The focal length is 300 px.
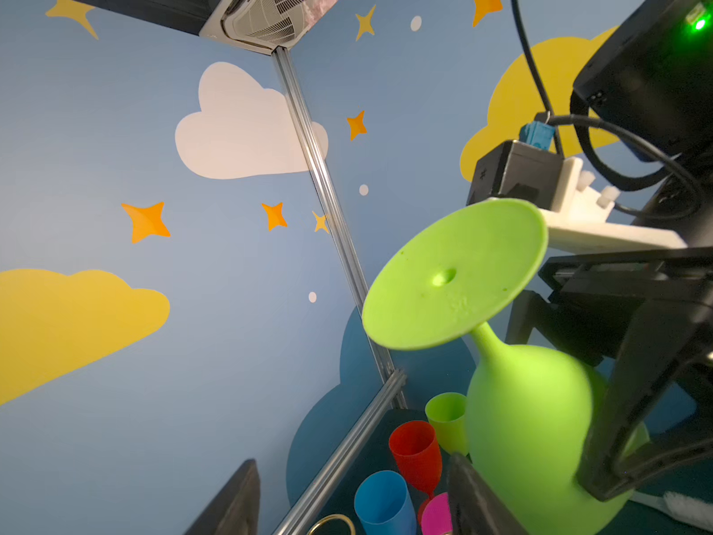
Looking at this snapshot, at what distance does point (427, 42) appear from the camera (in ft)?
2.00

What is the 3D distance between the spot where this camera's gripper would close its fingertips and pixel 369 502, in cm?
43.2

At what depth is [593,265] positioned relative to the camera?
0.588 ft

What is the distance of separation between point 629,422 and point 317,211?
0.72 metres

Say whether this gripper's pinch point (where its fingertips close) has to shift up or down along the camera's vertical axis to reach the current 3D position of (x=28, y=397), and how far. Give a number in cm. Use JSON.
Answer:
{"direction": "down", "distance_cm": 7.9}

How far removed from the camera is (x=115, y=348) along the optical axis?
15.82 inches

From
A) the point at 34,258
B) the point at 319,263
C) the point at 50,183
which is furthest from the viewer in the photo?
the point at 319,263

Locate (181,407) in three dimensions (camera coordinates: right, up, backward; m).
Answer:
(-0.275, -0.205, -0.449)

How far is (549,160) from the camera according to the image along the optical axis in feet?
0.47

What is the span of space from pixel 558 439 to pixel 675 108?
0.17 metres

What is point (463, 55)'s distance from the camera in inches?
22.97

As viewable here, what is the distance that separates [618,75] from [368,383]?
0.78 metres

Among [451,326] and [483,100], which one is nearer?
[451,326]

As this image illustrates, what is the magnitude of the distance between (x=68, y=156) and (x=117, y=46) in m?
0.19

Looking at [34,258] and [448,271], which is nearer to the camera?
[448,271]

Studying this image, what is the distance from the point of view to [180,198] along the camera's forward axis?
51.2 centimetres

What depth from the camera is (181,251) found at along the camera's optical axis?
496 millimetres

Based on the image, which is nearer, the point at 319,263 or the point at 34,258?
the point at 34,258

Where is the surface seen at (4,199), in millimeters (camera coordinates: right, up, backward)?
(-410, 74, -353)

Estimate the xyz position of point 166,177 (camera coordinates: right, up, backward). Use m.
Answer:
(-0.310, 0.134, -0.501)

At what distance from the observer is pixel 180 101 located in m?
0.55

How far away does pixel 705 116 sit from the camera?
16.1cm

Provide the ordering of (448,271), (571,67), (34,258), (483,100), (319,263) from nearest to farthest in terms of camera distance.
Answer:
(448,271) → (34,258) → (571,67) → (483,100) → (319,263)

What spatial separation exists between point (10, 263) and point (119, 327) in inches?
5.00

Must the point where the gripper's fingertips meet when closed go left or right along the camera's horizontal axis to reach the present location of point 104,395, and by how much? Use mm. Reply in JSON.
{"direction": "left", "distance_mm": 334}

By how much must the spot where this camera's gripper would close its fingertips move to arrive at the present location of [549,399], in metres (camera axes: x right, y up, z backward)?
(0.092, 0.003, -0.047)

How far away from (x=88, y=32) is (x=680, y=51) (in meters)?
0.65
